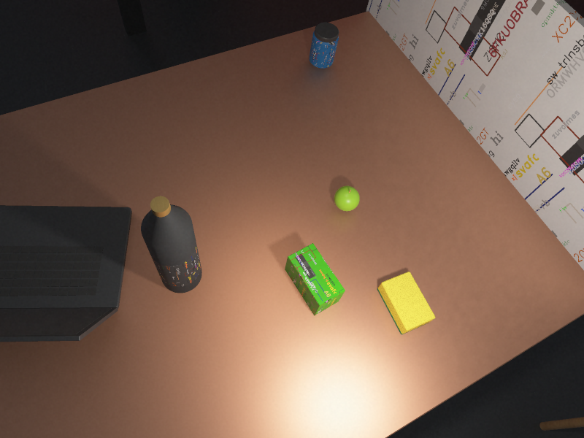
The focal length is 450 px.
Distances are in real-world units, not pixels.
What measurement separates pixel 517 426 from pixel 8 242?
170.3 centimetres

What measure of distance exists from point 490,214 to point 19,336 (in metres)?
1.05

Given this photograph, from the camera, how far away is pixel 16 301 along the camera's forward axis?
0.93 m

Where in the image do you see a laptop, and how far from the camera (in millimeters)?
(60, 269), 966 millimeters

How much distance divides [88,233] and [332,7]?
83.15 inches

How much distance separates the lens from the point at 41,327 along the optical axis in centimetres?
77.0

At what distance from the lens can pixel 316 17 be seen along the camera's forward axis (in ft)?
8.30

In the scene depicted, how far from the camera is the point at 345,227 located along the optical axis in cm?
109.7

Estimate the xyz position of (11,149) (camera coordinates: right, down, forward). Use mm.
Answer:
(-682, -169, 1105)

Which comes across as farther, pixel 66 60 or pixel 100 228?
pixel 66 60

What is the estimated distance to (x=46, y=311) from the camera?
892mm

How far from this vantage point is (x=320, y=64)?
1.32m

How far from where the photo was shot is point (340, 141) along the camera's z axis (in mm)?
1218

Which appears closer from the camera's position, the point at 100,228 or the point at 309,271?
the point at 309,271

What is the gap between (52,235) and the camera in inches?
39.37

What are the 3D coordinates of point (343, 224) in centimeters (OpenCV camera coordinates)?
(12.4, 1.3, 110.0)

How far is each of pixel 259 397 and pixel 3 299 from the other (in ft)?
1.83

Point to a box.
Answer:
[314, 279]

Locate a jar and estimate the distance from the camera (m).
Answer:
(323, 45), 1.258 m

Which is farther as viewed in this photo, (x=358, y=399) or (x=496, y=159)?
(x=496, y=159)

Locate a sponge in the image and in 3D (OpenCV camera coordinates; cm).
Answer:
[405,302], at (24.4, 18.0, 98.0)
